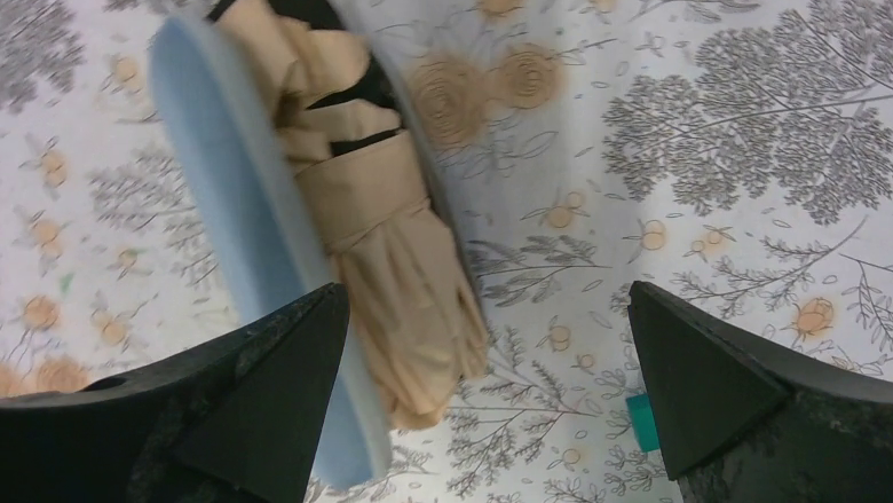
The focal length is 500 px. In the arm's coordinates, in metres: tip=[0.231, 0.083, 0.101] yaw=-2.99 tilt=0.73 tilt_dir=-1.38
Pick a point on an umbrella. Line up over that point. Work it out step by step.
Umbrella: pixel (368, 217)
Where the gripper would land: (496, 242)
Offset right in the image ≈ -0.049 m
Offset up in the image ≈ 0.019 m
Image right, in the arm's axes = (cos(yaw), sin(yaw)) = (cos(-2.99), sin(-2.99)) = (-0.989, -0.151)
Image up, in the arm's axes = (-sin(yaw), cos(yaw)) = (0.151, -0.989)
Move = offset right · image right + offset up · image up = -0.049 · (-0.989, -0.151) + 0.019 · (0.151, -0.989) = (0.051, -0.011) m
Target = tip + move = (0.231, 0.083) + (0.051, -0.011) = (0.282, 0.072) m
Length of the move = √(0.051² + (-0.011)²) = 0.052 m
Lined up before the move (within 0.02 m)? 0.052 ≥ 0.02, so no
